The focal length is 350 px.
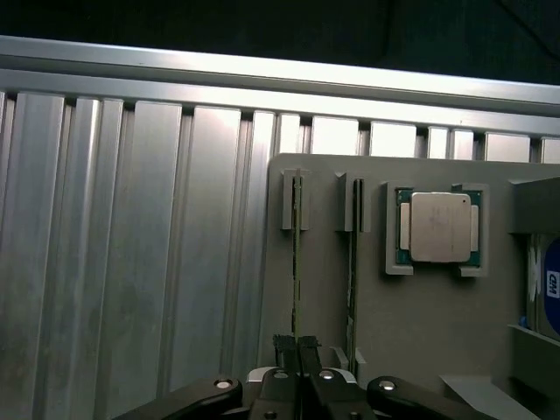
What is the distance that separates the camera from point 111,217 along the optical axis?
22.8cm

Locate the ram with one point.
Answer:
[296, 254]

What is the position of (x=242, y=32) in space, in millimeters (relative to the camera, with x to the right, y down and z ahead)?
(-117, -580, 1096)

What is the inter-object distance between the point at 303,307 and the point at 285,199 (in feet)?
0.23

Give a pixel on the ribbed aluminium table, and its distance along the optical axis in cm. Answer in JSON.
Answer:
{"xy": [131, 227], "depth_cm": 22.8}

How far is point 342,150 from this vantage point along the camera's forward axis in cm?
23.2

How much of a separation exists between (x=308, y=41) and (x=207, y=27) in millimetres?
325

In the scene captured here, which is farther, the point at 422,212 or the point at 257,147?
the point at 257,147

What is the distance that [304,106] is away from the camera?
23.3 cm

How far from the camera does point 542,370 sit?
0.649ft

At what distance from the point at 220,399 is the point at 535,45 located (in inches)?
59.05

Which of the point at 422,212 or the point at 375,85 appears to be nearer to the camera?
the point at 422,212

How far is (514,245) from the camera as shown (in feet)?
0.74

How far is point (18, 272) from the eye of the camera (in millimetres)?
225

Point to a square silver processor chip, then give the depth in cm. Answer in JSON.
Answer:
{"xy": [437, 227], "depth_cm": 21.0}

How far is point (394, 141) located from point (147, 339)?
21.0cm

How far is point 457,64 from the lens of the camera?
112.2 cm

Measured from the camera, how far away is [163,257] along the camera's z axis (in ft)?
0.74

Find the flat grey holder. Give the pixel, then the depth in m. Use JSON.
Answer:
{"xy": [411, 341], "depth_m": 0.221}

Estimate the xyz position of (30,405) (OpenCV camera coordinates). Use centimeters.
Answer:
(-16.1, 12.4, 22.1)
